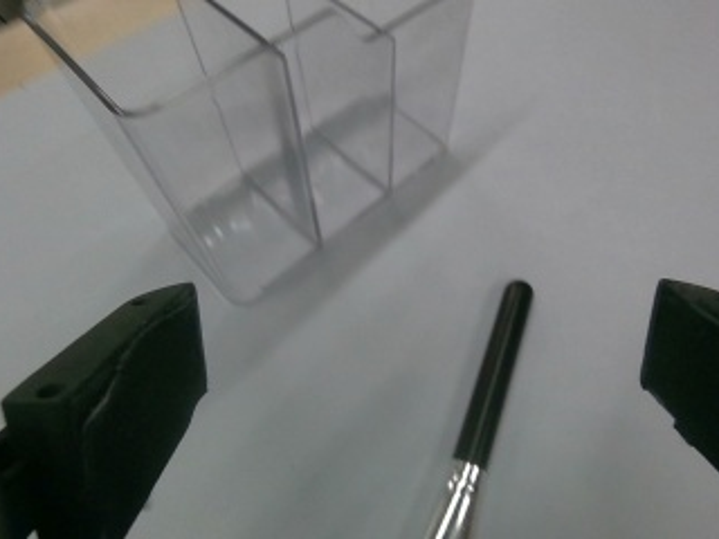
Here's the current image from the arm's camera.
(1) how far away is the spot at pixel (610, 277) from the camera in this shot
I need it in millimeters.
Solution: Around 199 millimeters
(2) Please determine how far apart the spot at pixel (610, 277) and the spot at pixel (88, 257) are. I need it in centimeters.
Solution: Around 22.1 centimeters
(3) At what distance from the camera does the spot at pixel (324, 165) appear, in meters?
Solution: Around 0.172 meters
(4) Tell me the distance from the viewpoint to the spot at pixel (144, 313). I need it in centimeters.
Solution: Around 7.9 centimeters
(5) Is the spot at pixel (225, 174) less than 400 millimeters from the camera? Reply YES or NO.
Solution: YES
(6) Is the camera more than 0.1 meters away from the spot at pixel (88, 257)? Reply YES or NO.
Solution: YES
